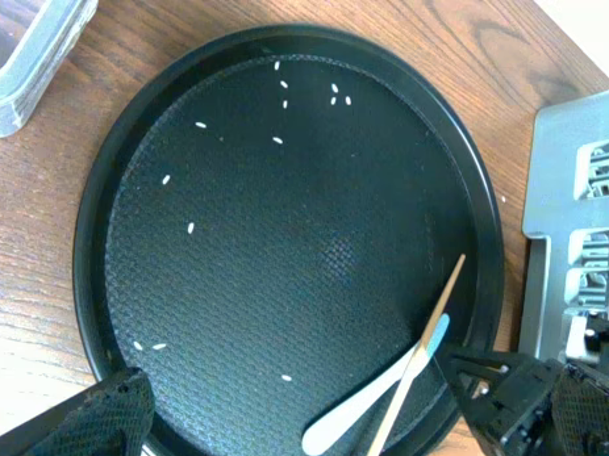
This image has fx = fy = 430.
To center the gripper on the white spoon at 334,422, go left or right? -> left
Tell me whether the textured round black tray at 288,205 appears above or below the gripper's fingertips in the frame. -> above
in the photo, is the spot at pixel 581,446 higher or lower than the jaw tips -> lower
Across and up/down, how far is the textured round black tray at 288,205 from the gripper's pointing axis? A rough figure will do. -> left by 5 cm, down by 5 cm
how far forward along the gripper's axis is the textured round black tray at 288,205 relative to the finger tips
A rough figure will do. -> approximately 23 cm
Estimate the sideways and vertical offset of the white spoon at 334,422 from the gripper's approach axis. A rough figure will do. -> left by 1 cm, down by 20 cm
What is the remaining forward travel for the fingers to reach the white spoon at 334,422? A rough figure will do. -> approximately 16 cm
